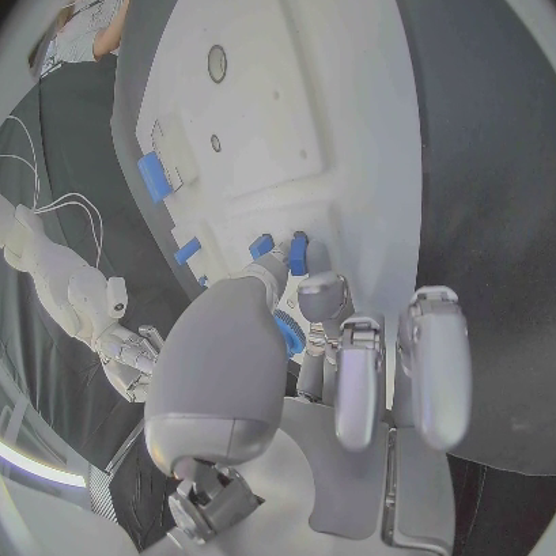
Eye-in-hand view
Measured from the camera, pixel <135, 280> is 88.5 cm away.
In the real scene, pixel <379, 258> and pixel <331, 222> are separated by 3.7 cm, point to point.
The real-world distance between pixel <177, 181> and pixel <165, 170> is approximately 7.0 cm.
When pixel <177, 181> and pixel <331, 222> are compared by distance to the camera, the closer is pixel <331, 222>.
As the crow flies, pixel <294, 216> to pixel <288, 95> is 6.3 cm.
Compared with pixel <294, 216>, pixel <165, 170> is farther from the lens by 10.3 cm.
The distance from the camera to pixel <288, 95> is 8.5 cm.
The picture puts pixel <379, 258> at a depth of 10.7 cm.
